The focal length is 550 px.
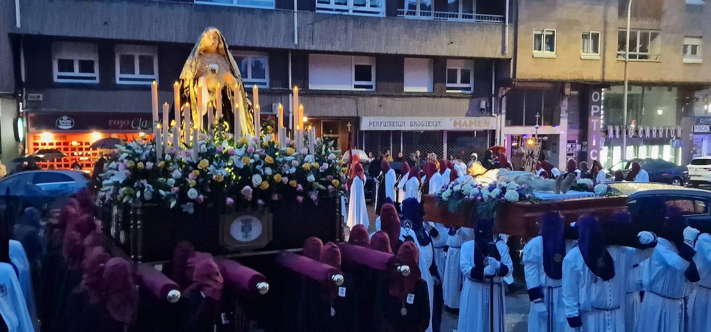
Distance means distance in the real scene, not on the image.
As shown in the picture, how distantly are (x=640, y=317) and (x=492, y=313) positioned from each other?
58.1 inches

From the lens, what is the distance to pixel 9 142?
18844mm

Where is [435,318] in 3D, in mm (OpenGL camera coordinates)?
(864, -1636, -5871)

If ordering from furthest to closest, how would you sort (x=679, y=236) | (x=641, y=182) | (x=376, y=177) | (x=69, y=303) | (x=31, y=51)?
(x=31, y=51) → (x=376, y=177) → (x=641, y=182) → (x=679, y=236) → (x=69, y=303)

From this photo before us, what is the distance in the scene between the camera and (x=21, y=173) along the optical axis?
13469 mm

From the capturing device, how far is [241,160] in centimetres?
480

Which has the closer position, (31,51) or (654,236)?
(654,236)

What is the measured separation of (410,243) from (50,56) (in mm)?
19361

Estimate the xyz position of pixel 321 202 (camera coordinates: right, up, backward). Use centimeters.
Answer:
(-33, -36, -538)

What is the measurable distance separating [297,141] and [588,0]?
2457cm

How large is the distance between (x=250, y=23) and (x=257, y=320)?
17.3 m

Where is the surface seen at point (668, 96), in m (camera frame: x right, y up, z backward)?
(16.96, 3.74, -29.61)

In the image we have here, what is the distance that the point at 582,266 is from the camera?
4.95m

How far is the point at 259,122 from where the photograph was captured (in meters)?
5.92

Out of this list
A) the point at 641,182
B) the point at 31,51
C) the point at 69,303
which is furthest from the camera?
the point at 31,51

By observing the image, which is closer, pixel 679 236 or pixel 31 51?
pixel 679 236

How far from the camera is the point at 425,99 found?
24188mm

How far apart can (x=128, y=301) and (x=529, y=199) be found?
5252mm

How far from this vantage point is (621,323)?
5.11 m

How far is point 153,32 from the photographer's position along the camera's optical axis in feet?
64.8

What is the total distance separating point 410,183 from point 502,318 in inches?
294

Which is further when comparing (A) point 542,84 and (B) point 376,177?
(A) point 542,84

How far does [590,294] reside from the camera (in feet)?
16.2
